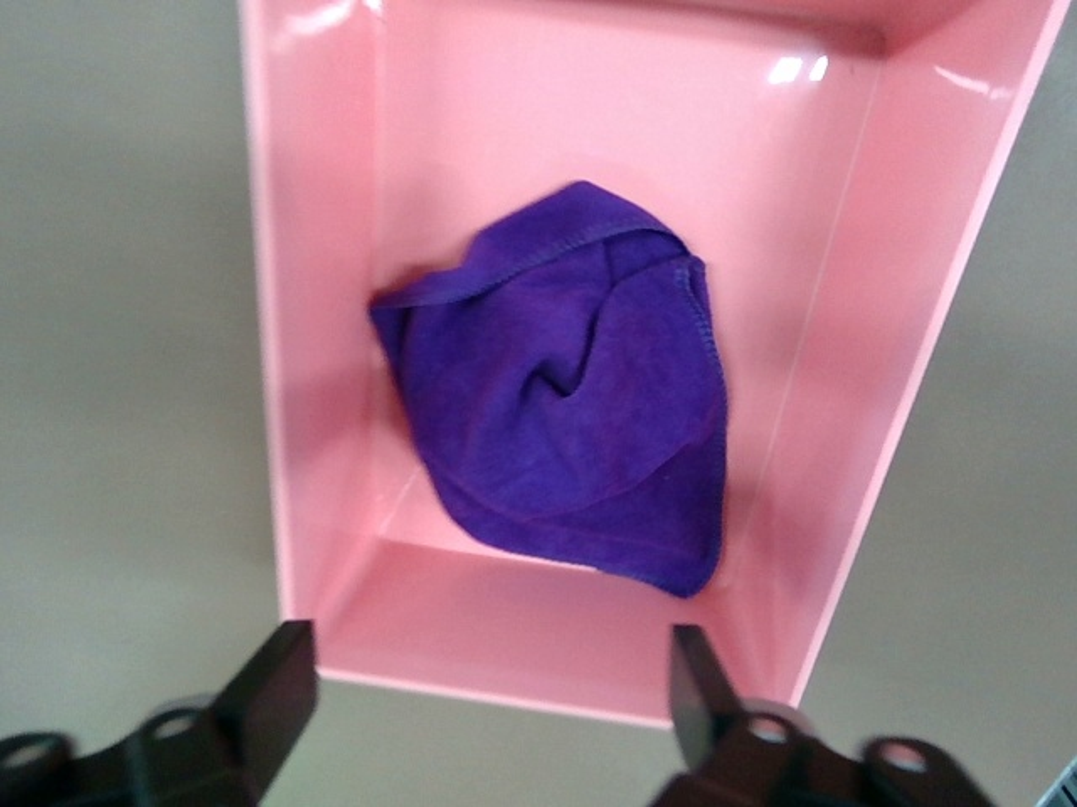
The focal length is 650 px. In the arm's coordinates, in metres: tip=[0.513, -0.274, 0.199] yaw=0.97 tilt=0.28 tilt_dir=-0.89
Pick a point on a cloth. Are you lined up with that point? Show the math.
Cloth: at (556, 362)
Where the gripper would land: (542, 409)
Offset right in the image ≈ 0.006 m
Offset up in the image ≈ 0.021 m
Image right, in the arm's axes = (cos(yaw), sin(yaw)) = (cos(0.97), sin(0.97)) = (0.565, 0.825)
Image up, in the arm's axes = (-sin(yaw), cos(yaw)) = (-0.825, 0.565)
Move = offset right · image right + offset up · image up = 0.006 · (0.565, 0.825) + 0.021 · (-0.825, 0.565) = (-0.014, 0.017) m
New position = tip + move = (0.513, -0.274) + (-0.014, 0.017) = (0.499, -0.257) m
Distance to move = √((-0.014)² + 0.017²) = 0.022 m
Lined up (within 0.02 m)? 0.022 ≥ 0.02, so no
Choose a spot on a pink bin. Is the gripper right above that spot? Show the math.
Pink bin: at (820, 143)
Where the gripper would land: (542, 409)
Offset right in the image ≈ 0.126 m
Offset up in the image ≈ 0.114 m
Image right, in the arm's axes = (cos(yaw), sin(yaw)) = (cos(0.97), sin(0.97)) = (0.565, 0.825)
Image up, in the arm's axes = (-sin(yaw), cos(yaw)) = (-0.825, 0.565)
Move = offset right · image right + offset up · image up = 0.126 · (0.565, 0.825) + 0.114 · (-0.825, 0.565) = (-0.023, 0.168) m
New position = tip + move = (0.513, -0.274) + (-0.023, 0.168) = (0.490, -0.106) m
Distance to move = √((-0.023)² + 0.168²) = 0.170 m
Lined up (within 0.02 m)? 0.170 ≥ 0.02, so no
